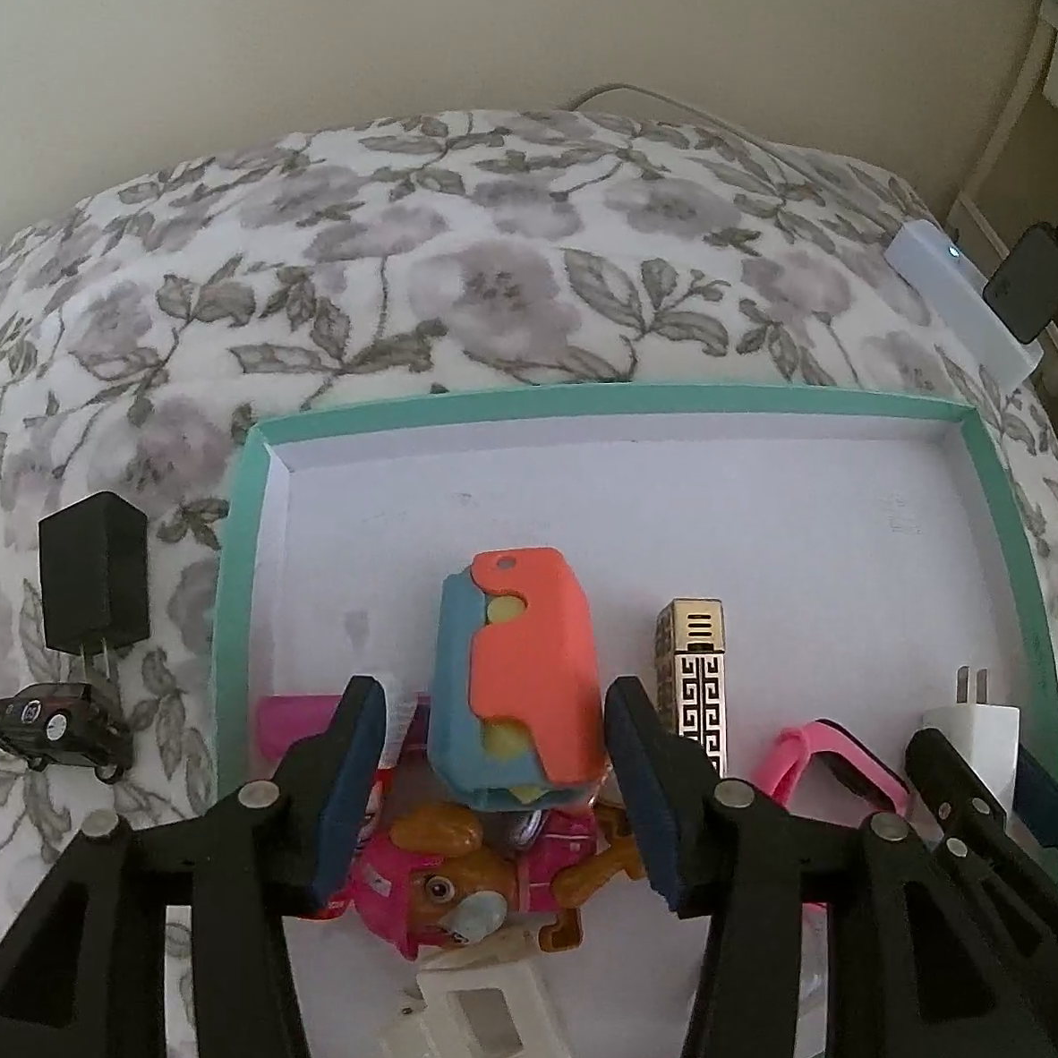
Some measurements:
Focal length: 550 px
Q1. If this photo were printed and then turned round through a full circle, which side would the black toy car be on, right or left?
A: right
B: left
A1. B: left

Q2. An arm moving in from the image's left side grabs the first object it reaches horizontally. Which is it, the black toy car or the orange-and-blue toy?
A: the orange-and-blue toy
B: the black toy car
A2. B: the black toy car

Q3. In top-left-origin pixel coordinates, would checking whether the y of the pink-and-brown toy dog is below the y of the black plug adapter numerically return true?
A: yes
B: no
A3. B: no

Q4. If the image were mistakenly rotated 180 degrees, which side of centre would the gold patterned lighter land on, right or left?
A: left
B: right
A4. A: left

Q5. Which direction, left or right as seen by the camera, moves the gold patterned lighter horizontally farther from the orange-and-blue toy?
A: right
B: left
A5. A: right

